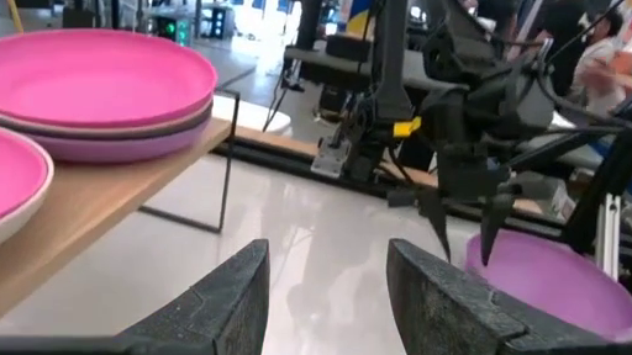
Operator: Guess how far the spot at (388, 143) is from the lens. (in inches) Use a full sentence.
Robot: The spot at (388, 143) appears at a camera distance of 26.5 in.
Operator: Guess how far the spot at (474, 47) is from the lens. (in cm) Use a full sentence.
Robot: The distance from the camera to the spot at (474, 47) is 48.0 cm.
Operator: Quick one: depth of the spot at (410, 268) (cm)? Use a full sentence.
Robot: The spot at (410, 268) lies at roughly 8.8 cm from the camera.
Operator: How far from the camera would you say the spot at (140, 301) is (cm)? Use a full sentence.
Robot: The spot at (140, 301) appears at a camera distance of 37.1 cm.
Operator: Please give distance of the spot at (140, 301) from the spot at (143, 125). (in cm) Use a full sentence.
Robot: Going straight from the spot at (140, 301) to the spot at (143, 125) covers 18.9 cm.
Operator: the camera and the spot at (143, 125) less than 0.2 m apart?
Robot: no
